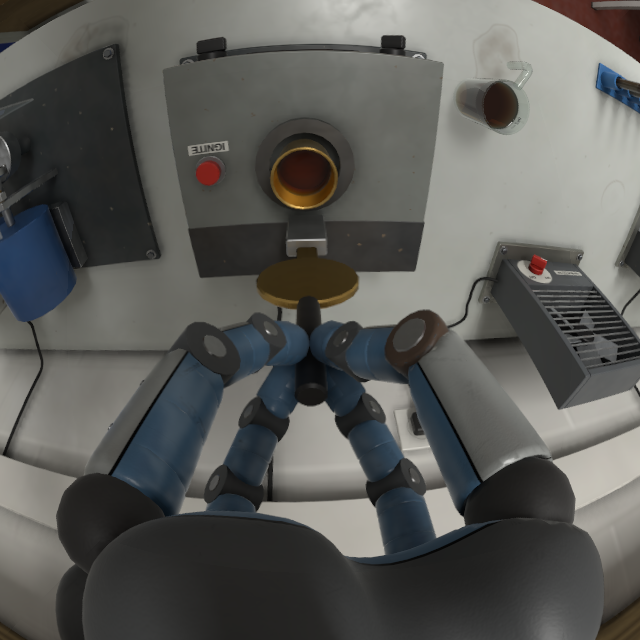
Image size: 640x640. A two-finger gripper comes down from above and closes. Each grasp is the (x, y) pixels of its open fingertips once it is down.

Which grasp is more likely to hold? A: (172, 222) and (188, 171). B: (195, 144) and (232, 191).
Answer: B

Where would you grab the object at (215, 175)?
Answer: [[195, 155], [227, 184]]

